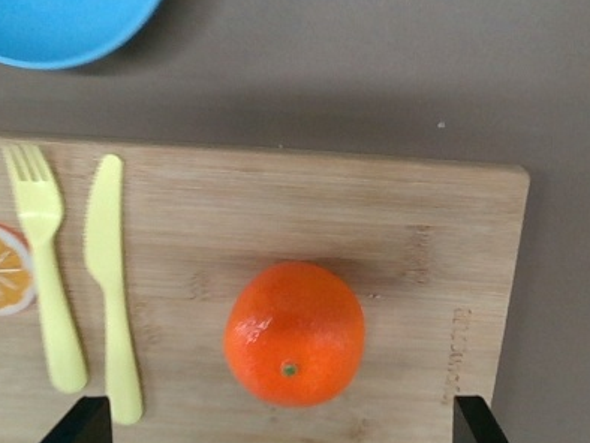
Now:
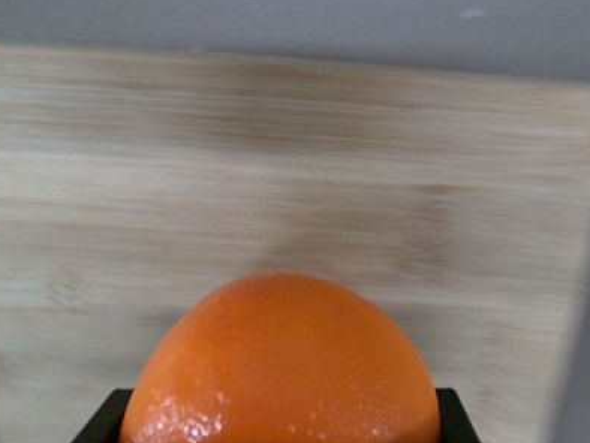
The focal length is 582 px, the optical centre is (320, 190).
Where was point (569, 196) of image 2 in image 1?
[499, 232]
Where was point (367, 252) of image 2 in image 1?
[380, 264]
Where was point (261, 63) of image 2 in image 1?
[318, 157]
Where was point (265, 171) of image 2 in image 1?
[320, 217]
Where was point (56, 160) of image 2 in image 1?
[200, 211]
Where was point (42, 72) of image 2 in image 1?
[196, 162]
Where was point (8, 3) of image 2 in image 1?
[176, 123]
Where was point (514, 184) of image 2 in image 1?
[466, 225]
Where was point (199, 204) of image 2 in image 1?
[282, 236]
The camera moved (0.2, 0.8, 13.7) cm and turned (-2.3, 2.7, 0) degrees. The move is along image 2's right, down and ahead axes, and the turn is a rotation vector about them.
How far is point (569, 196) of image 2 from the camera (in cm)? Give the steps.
In image 1: (499, 232)
Lens distortion: small
With the camera's turn undone = (499, 232) rotated by (2.3, -2.7, 0) degrees = (469, 208)
Parallax in x = 469 - 569 = -100 px
Pixels from centre = 469 - 320 = 149 px
Depth = (focal length × move right - pixels from centre × move ahead) / parallax = (582 × 0.2 - 149 × 13.7) / (-100) = (116.4 - 2041.3) / (-100) = -1924.9 / (-100) = 19.2 cm
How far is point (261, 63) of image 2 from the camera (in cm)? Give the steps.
In image 1: (318, 157)
Lens distortion: small
With the camera's turn undone = (318, 157) rotated by (2.3, -2.7, 0) degrees = (290, 133)
Parallax in y = 133 - 63 = 70 px
Pixels from centre = 133 - 190 = -57 px
Depth = (focal length × move down - pixels from centre × move ahead) / parallax = (582 × 0.8 - (-57) × 13.7) / 70 = (465.6 - (-780.9)) / 70 = 1246.5 / 70 = 17.8 cm
